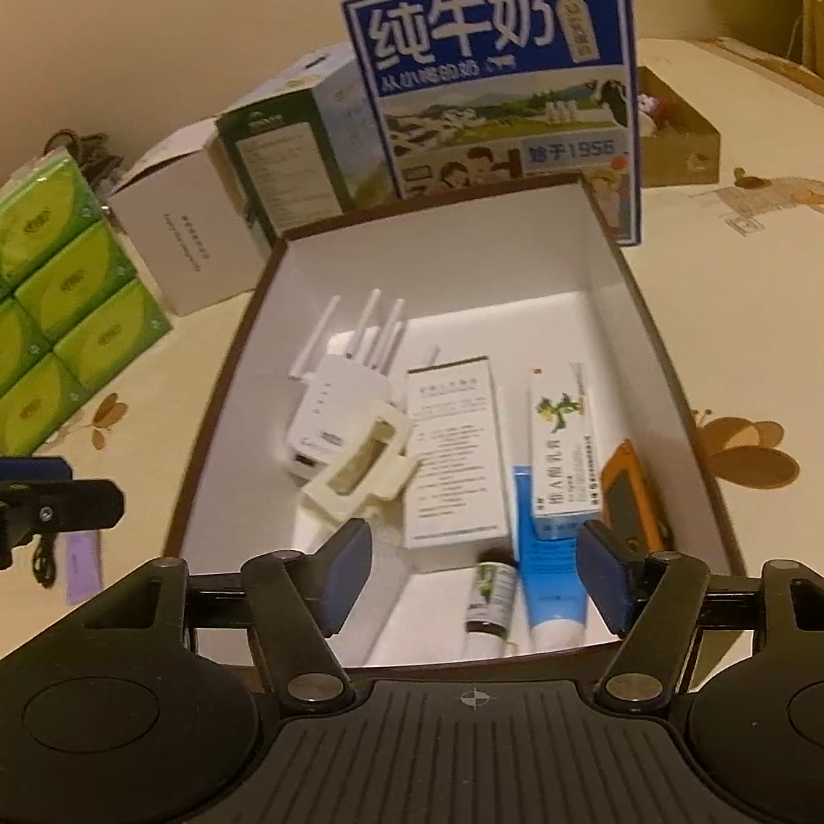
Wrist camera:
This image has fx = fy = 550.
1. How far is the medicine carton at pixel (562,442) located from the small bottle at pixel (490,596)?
around 10.2 cm
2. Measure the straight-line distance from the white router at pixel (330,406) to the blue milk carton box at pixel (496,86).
around 28.6 cm
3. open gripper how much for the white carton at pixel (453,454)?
around 5.8 cm
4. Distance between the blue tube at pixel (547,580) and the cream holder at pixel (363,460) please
around 12.9 cm
